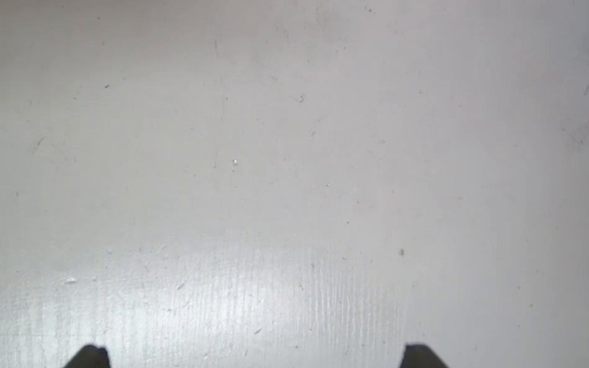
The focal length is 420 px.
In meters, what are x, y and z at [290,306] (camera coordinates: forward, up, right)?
(0.266, -0.069, -0.004)

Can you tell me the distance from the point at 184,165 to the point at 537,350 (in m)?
0.365

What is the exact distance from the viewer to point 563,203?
0.394 meters

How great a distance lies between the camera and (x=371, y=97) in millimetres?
268

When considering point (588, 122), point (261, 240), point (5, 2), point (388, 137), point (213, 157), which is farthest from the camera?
point (588, 122)

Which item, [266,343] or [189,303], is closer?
[189,303]

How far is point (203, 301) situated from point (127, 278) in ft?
0.147

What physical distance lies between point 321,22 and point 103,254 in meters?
0.169

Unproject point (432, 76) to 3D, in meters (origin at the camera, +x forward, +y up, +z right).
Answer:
(0.290, 0.070, 0.094)

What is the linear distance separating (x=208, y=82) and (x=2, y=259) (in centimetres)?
12.3

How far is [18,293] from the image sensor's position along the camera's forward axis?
0.187 m

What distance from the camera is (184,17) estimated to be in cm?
19.9

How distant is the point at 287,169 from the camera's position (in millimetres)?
246

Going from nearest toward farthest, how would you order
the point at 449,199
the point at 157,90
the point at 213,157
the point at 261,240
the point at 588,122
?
the point at 157,90
the point at 213,157
the point at 261,240
the point at 449,199
the point at 588,122

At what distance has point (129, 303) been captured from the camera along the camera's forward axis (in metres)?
0.214

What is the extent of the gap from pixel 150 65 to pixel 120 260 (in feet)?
0.306

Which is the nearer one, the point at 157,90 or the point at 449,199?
the point at 157,90

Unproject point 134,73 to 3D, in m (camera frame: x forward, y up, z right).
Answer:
(0.192, 0.051, -0.079)

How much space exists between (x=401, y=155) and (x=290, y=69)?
0.330 ft

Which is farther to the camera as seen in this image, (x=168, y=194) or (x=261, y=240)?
(x=261, y=240)

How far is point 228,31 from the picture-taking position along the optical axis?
8.35 inches

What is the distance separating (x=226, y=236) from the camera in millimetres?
235

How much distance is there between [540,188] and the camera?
0.372 m
